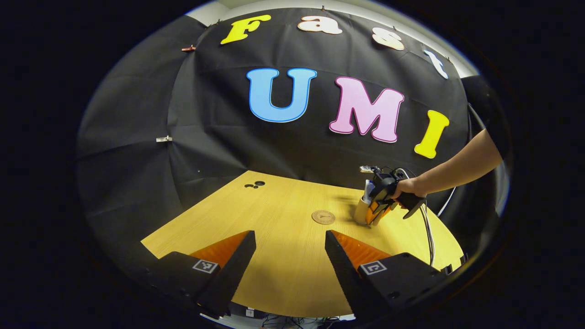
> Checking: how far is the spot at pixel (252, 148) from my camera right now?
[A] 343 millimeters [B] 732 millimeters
[B] 732 millimeters
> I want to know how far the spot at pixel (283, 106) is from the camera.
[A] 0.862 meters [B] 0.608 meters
[B] 0.608 meters
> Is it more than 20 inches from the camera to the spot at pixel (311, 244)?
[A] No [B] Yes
[A] No
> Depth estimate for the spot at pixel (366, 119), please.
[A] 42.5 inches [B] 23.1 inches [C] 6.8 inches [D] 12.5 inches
[B] 23.1 inches
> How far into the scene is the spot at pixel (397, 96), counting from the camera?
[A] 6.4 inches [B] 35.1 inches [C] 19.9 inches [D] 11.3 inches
[C] 19.9 inches
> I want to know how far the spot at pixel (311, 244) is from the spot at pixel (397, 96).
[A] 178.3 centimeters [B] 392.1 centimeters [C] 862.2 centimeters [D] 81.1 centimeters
[D] 81.1 centimeters
